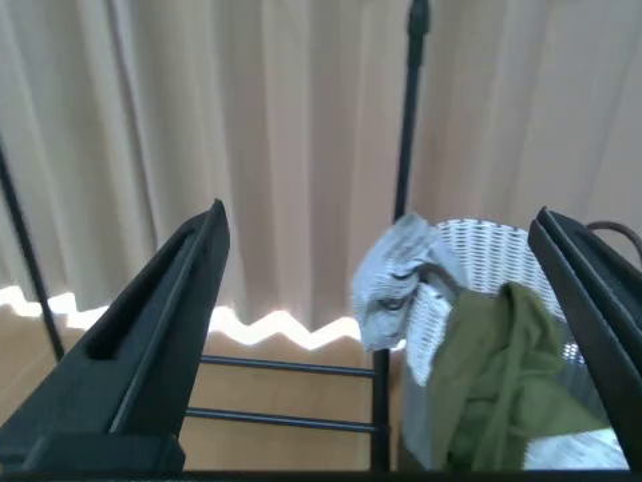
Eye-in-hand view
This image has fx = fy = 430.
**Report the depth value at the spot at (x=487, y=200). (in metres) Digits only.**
0.990

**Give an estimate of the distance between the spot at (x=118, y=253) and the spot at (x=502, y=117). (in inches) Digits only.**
37.4

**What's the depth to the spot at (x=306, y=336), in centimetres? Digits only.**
110.2

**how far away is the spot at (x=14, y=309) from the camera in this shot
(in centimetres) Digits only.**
115.4

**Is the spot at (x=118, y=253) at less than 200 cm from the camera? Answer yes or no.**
Yes.

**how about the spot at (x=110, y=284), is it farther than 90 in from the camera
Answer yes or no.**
No.

